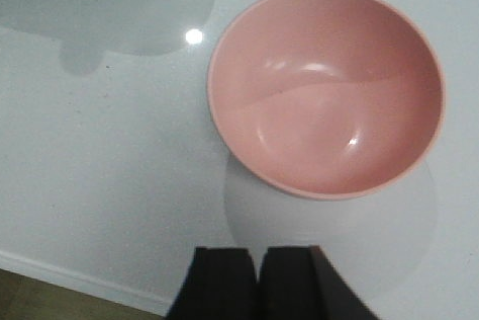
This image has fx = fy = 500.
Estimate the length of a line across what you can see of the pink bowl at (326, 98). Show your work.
True size ≈ 13.3 cm
Opposite edges: (208, 92), (443, 92)
Size in the image = 443 - 208 = 235 px
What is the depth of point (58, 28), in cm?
36.1
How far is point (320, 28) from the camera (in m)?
0.34
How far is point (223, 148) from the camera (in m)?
0.33
